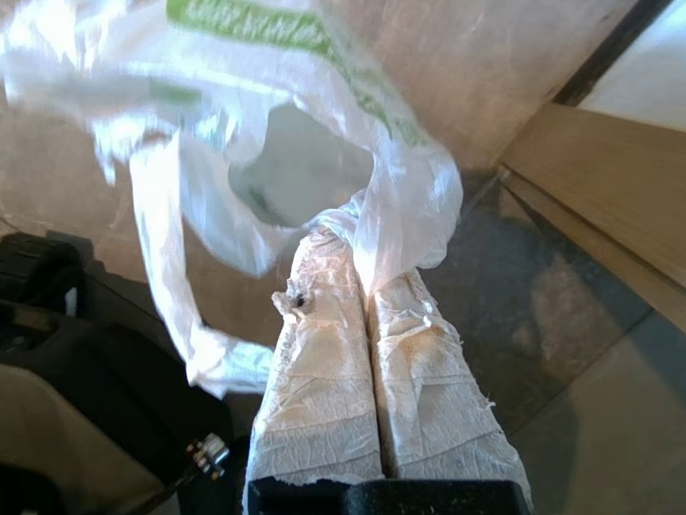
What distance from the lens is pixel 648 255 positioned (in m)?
0.271

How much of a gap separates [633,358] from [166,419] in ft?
1.869

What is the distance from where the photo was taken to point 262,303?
2.029 feet

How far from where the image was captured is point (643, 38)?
473mm

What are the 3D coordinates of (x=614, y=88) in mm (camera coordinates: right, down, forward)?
(230, -144, 452)

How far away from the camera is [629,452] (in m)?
0.719

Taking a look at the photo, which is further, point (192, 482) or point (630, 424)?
point (630, 424)

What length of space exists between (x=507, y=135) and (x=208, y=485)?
450 mm

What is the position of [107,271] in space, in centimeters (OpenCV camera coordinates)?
(-28.6, 1.7, 59.8)

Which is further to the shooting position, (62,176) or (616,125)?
(62,176)

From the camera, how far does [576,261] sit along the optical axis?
609 millimetres

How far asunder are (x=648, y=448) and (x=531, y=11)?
1.934 ft

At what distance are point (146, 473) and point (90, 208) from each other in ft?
1.045

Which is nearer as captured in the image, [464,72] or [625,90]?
[625,90]

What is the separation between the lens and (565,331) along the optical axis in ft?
2.117

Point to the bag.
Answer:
[278,99]

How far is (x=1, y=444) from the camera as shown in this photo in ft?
1.211

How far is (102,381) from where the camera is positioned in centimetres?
39.0
